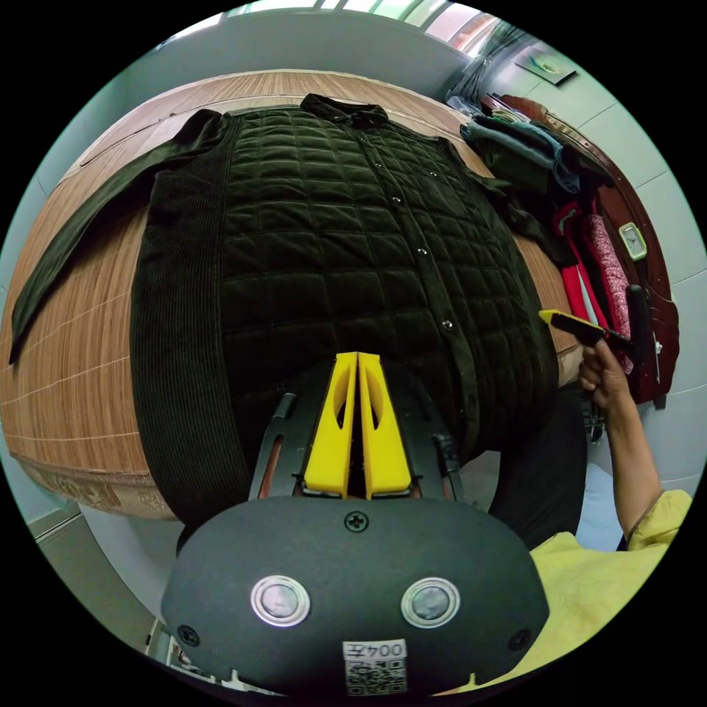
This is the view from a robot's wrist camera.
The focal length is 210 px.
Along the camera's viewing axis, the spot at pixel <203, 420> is 13.2 cm out.
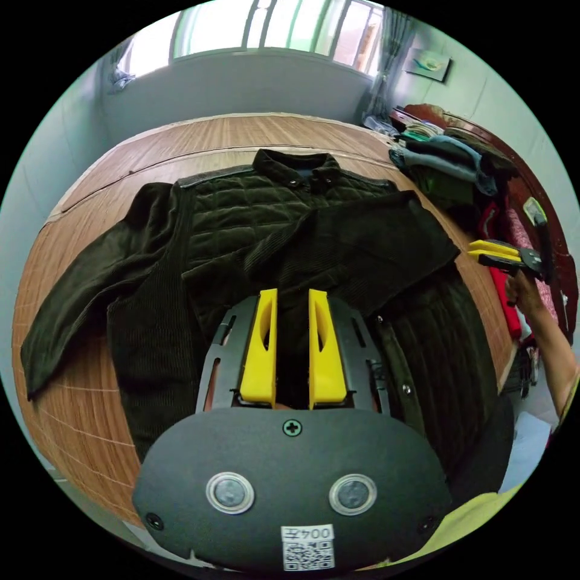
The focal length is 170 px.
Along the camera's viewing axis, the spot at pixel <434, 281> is 25.6 cm out.
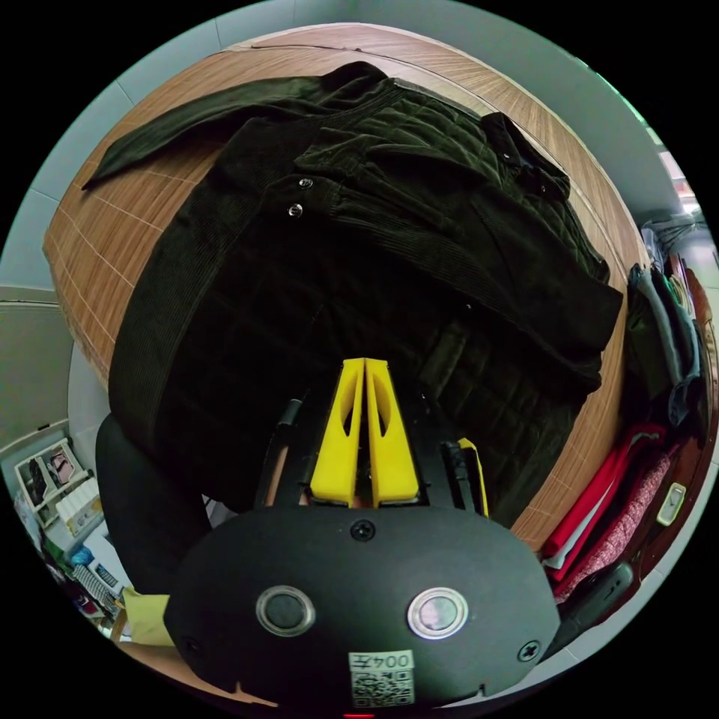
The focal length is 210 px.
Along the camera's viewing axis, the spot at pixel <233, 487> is 17.7 cm out.
